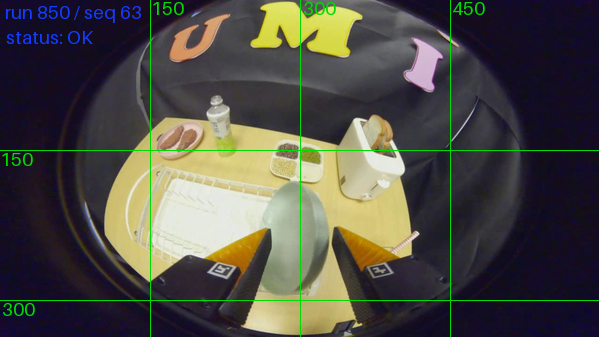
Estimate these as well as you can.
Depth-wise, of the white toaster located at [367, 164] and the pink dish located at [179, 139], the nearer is the white toaster.
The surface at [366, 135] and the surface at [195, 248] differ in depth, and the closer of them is the surface at [195, 248].
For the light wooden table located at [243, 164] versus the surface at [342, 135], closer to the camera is the light wooden table located at [243, 164].
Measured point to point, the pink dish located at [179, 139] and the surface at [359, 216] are 29.5in apart.
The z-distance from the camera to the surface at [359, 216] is 17.1in.
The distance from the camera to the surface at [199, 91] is 17.7in.
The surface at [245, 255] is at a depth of 3.6in.
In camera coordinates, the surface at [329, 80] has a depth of 17.2in.
